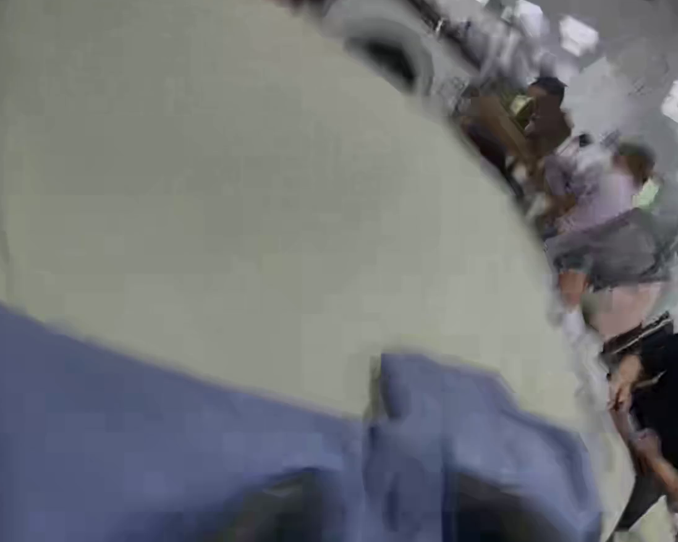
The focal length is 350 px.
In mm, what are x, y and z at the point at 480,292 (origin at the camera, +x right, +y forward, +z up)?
(168, 396, -24)

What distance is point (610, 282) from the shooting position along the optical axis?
1.156 m

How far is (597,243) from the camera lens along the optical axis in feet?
3.585

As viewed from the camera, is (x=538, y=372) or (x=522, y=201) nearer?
(x=538, y=372)

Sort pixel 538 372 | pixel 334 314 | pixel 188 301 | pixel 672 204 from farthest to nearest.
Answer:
pixel 672 204 → pixel 538 372 → pixel 334 314 → pixel 188 301

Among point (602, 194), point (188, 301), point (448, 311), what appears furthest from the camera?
point (602, 194)

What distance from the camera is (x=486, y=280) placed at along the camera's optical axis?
433mm

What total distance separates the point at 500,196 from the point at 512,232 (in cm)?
28.3

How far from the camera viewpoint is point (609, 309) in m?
1.288

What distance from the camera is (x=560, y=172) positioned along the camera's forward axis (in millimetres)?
1739

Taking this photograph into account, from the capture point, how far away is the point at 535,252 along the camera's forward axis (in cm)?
89.7

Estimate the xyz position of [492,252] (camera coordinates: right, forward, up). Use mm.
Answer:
(246, 533, 34)

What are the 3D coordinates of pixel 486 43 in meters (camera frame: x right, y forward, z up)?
(0.624, 1.305, 1.060)

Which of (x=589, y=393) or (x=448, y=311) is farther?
(x=589, y=393)

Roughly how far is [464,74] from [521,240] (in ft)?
2.524

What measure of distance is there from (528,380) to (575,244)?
108.3 centimetres

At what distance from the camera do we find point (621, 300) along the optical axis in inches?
49.37

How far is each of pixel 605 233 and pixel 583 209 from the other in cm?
26.9

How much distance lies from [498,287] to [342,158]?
0.283m

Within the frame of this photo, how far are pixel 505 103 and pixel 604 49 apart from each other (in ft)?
21.272

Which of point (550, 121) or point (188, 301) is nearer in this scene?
point (188, 301)

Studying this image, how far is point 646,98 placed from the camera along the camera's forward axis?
4469 mm

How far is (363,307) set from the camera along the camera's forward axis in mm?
225
